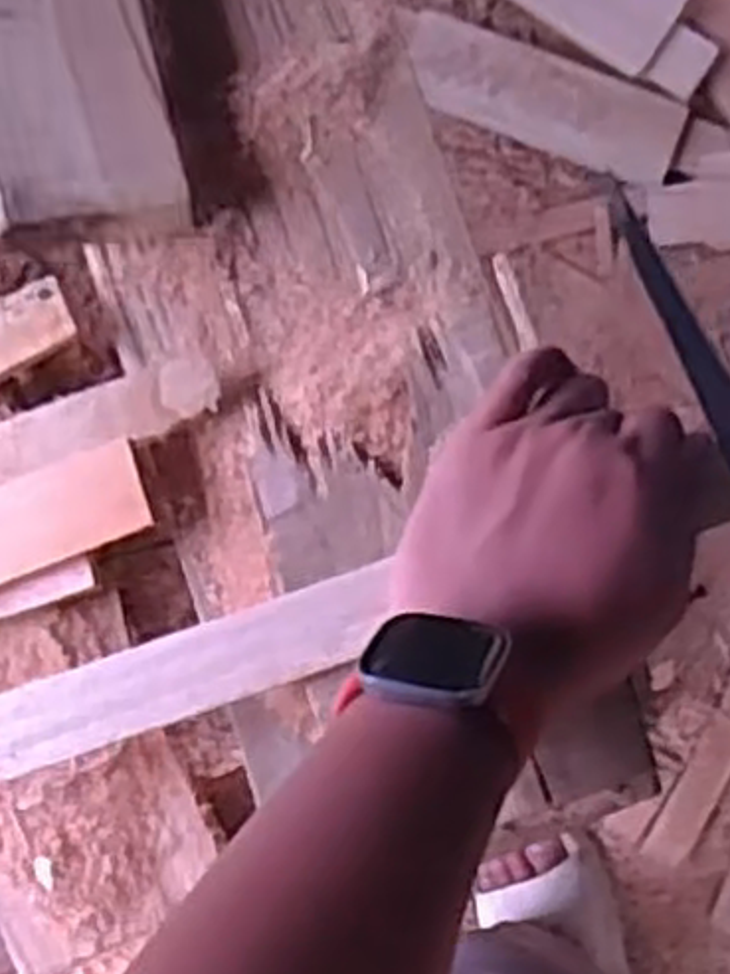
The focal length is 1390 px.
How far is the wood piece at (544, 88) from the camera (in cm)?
128.2
